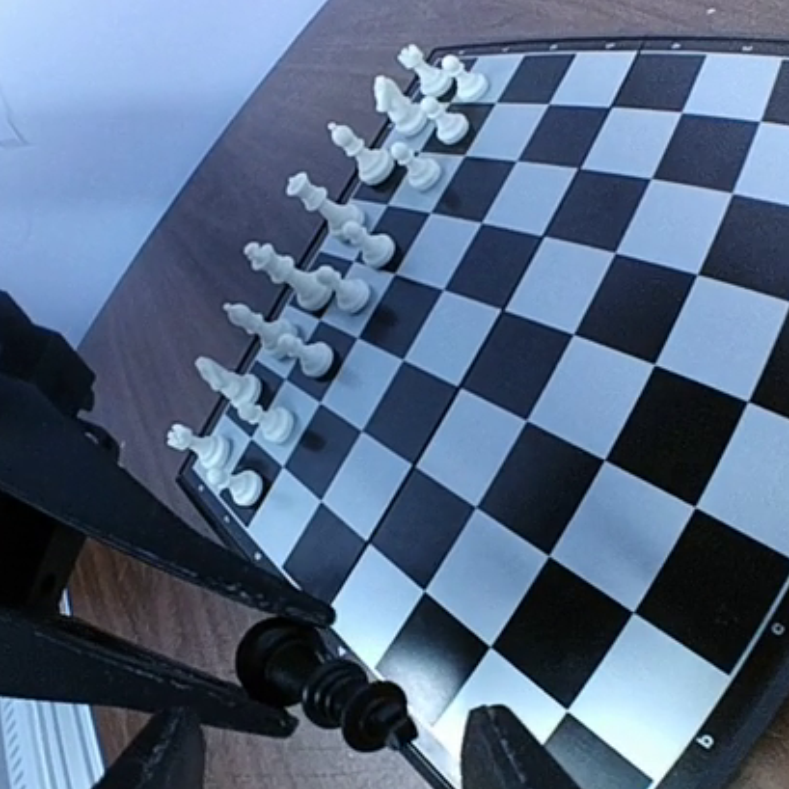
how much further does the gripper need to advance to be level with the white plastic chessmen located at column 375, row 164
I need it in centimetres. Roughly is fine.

26

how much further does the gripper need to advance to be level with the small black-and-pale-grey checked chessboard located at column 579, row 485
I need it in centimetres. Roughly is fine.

9

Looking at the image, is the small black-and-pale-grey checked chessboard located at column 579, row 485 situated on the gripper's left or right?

right

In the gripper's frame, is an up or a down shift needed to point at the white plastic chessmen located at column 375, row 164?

up

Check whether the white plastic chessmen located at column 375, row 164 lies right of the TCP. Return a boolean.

true

